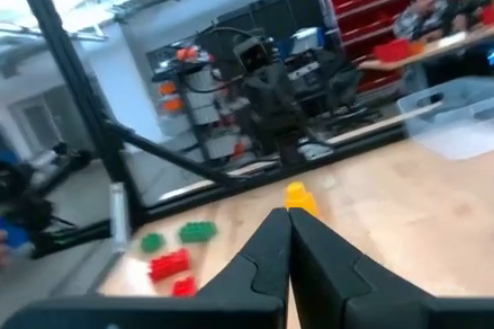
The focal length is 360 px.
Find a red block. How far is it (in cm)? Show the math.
Pixel: (170, 265)
Opposite edges: (149, 272), (188, 258)
Size in the image = sqrt((188 - 149)^2 + (272 - 258)^2) = 41 px
Physical size ≈ 5.9 cm
Distance from the camera = focal length * physical size / size in the image = 360 * 5.9 / 41 = 51.8 cm
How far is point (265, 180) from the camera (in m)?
0.762
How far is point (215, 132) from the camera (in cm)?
230.8
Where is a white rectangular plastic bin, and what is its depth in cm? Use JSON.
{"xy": [477, 107], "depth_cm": 54.3}
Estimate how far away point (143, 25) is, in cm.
428.9
